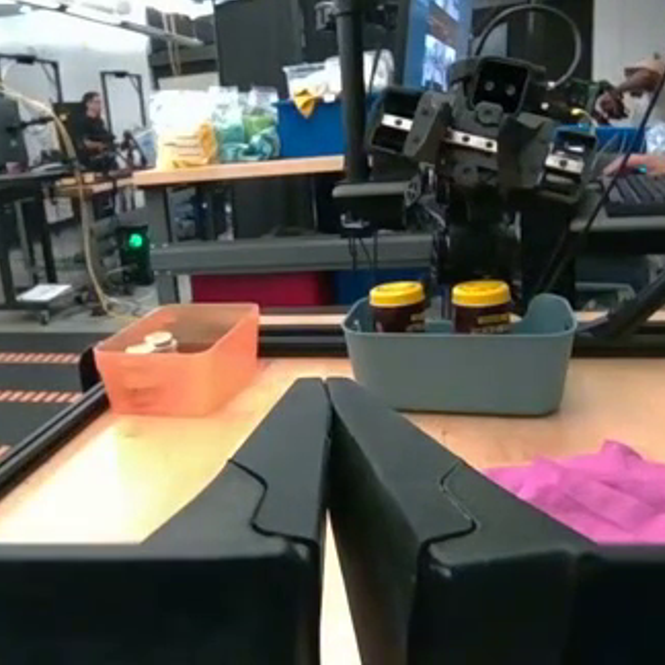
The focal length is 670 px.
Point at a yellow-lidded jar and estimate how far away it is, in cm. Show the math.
Pixel: (397, 296)
Edge pixels: (372, 306), (425, 306)
Size in the image = 425 - 372 = 53 px
True size ≈ 4.8 cm
Distance from the camera = focal length * true size / size in the image = 670 * 4.8 / 53 = 60.7 cm
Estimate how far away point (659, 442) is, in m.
0.515
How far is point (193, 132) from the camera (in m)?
2.417
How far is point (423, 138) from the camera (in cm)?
55.0
